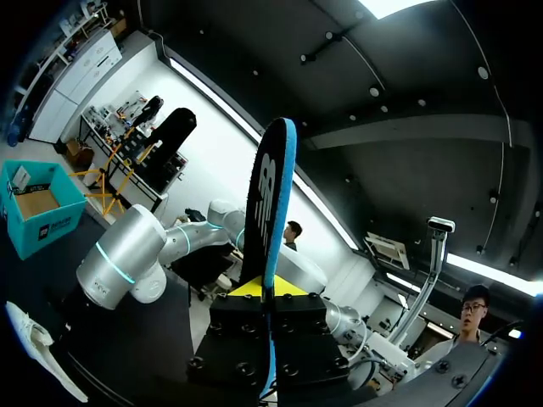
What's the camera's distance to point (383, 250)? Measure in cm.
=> Point (383, 250) sits about 322.3 centimetres away.
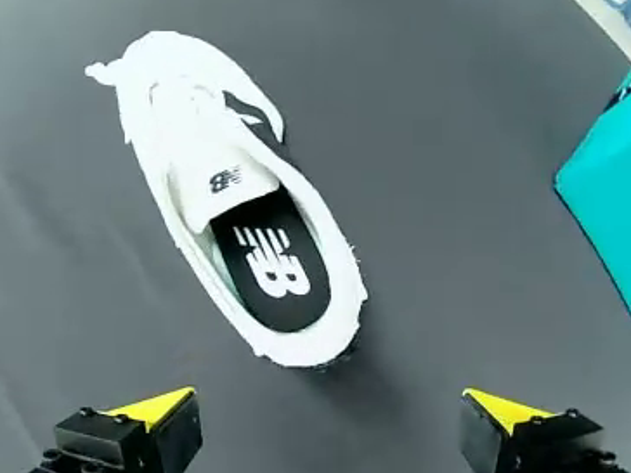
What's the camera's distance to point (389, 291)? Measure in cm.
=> Point (389, 291) sits about 26.9 centimetres away.
